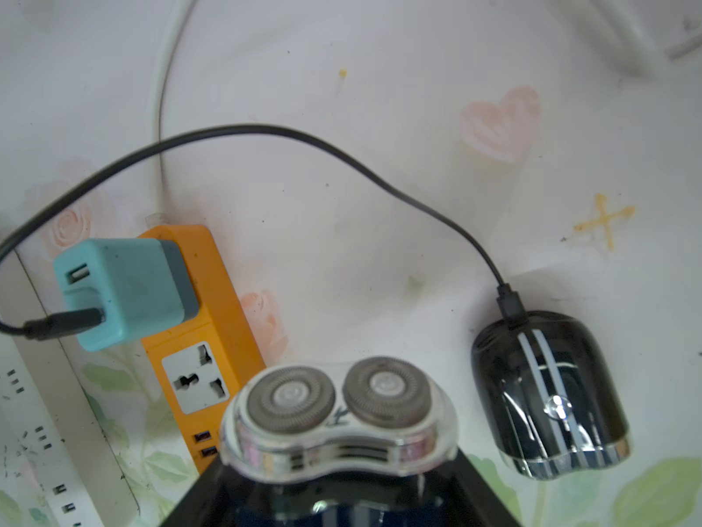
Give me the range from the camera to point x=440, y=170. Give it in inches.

6.4 in

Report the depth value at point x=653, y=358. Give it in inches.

6.2 in

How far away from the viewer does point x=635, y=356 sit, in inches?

6.2 in

